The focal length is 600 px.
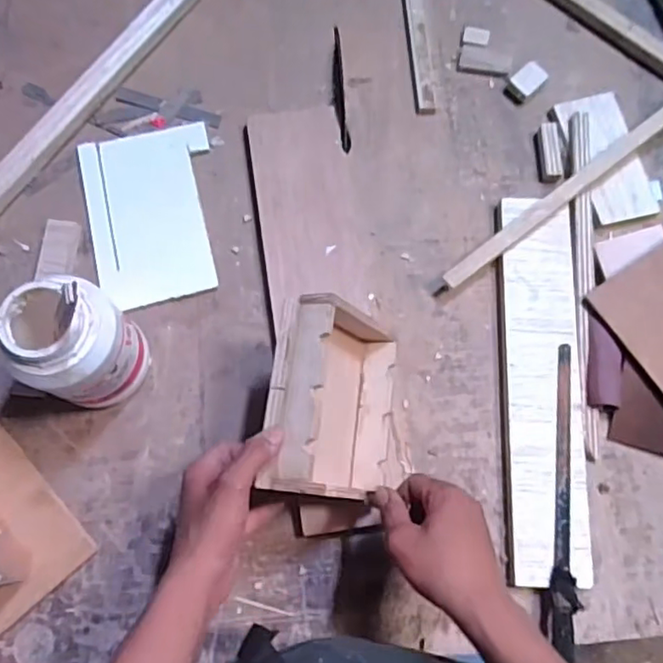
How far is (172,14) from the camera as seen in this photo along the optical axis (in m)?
0.718

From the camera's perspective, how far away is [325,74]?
72.7 cm

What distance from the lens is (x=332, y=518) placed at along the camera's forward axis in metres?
0.575

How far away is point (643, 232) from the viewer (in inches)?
26.16

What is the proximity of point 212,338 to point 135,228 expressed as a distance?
151 millimetres

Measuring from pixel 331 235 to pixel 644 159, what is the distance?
39.1cm

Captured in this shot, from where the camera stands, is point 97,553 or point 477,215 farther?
point 477,215

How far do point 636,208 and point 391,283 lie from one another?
29.5 cm

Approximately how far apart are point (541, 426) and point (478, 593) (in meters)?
0.240

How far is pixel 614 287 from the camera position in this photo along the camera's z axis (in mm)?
642

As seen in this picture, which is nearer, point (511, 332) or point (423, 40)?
point (511, 332)

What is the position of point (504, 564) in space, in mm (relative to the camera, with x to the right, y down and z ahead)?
(169, 228, 587)

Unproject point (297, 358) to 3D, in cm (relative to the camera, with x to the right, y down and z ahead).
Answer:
(-2.8, 2.2, 49.7)

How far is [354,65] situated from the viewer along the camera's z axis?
734mm

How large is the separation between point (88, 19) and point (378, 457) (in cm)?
62.9

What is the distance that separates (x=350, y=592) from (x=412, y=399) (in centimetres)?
19.8

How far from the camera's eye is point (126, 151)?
26.80 inches

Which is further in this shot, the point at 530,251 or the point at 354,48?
the point at 354,48

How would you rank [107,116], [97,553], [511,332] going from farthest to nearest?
[107,116] > [511,332] > [97,553]

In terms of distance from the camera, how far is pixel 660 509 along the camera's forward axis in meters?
0.609

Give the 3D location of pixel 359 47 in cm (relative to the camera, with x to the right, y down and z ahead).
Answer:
(3.5, -35.1, 74.1)

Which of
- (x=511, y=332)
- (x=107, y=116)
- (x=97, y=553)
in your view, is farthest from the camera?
(x=107, y=116)

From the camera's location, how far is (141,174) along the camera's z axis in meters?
0.675
